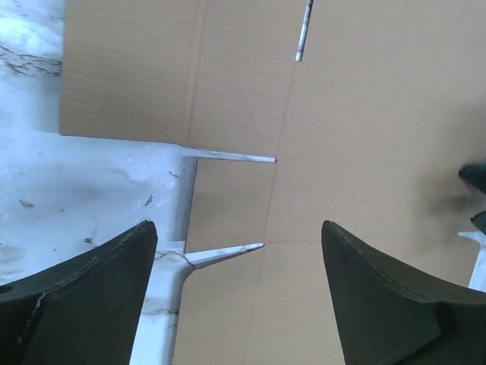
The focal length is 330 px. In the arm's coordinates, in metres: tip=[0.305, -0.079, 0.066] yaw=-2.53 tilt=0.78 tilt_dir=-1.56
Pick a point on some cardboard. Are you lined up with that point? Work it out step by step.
Cardboard: pixel (426, 87)
Going straight down, the gripper lands at: (197, 199)
Gap right in the image ≈ 0.195 m
Gap up in the image ≈ 0.067 m
Image right, in the arm's axes = (cos(yaw), sin(yaw)) = (cos(-2.53), sin(-2.53)) = (-0.819, -0.574)
Image up, in the arm's axes = (-sin(yaw), cos(yaw)) = (0.574, -0.819)
Move = gap right × image right + gap up × image up = 0.195 × (-0.819, -0.574) + 0.067 × (0.574, -0.819) = (-0.121, -0.167) m
Goal = tip + move = (0.305, -0.079) + (-0.121, -0.167) = (0.184, -0.246) m
Length of the move = √((-0.121)² + (-0.167)²) = 0.206 m
Lined up (within 0.02 m)? 0.206 ≥ 0.02, so no
